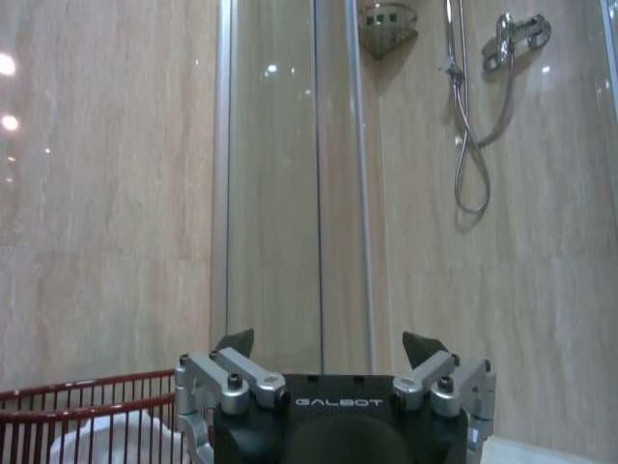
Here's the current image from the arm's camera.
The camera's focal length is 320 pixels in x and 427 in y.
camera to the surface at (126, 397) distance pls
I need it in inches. Roughly 26.7 inches
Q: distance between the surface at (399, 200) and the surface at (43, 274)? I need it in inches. Roughly 49.8 inches
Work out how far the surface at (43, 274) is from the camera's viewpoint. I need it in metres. Roughly 0.655 metres
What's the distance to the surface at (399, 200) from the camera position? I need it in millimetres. Roughly 1459 millimetres
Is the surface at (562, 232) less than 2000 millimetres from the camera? Yes
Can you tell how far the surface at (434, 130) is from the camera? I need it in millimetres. Roughly 1384 millimetres
